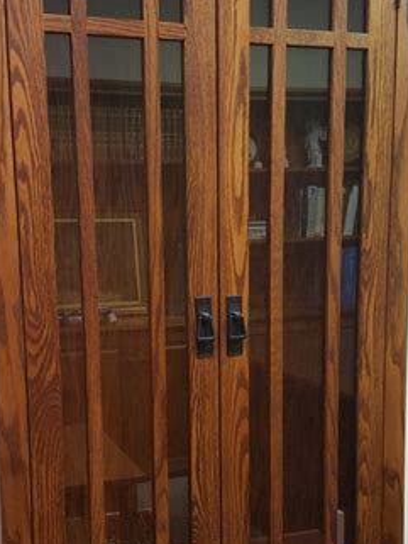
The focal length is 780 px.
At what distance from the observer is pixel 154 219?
1.49m

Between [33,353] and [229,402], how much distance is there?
41 centimetres

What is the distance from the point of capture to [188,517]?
1.56 m

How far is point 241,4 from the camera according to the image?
150cm

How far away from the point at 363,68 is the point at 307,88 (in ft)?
0.40

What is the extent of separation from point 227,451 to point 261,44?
797 mm

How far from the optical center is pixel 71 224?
1.45m

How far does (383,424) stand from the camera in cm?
168

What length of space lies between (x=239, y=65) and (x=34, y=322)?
24.1 inches

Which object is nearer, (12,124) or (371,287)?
(12,124)

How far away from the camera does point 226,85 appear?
1506 millimetres

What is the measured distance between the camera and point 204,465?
1552 mm

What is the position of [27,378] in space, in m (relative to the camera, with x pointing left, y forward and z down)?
(0.32, 1.42, 0.19)

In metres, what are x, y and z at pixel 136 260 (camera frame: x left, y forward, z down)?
(0.13, 1.51, -0.02)

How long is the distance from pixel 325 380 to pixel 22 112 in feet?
2.63

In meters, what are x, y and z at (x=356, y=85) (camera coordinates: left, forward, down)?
(-0.31, 1.61, -0.37)

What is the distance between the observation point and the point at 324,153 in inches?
63.5

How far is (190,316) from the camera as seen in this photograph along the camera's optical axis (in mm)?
1529

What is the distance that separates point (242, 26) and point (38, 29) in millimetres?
379
